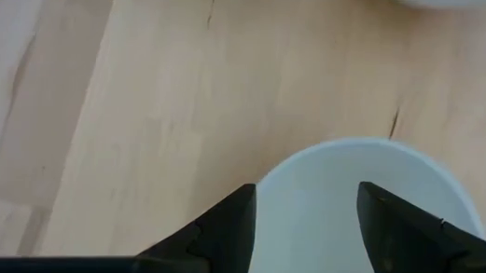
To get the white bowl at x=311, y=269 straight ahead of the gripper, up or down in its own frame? It's down.
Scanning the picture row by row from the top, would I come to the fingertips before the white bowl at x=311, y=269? Yes.
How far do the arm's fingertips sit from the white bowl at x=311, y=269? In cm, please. Estimated at 14.5 cm.
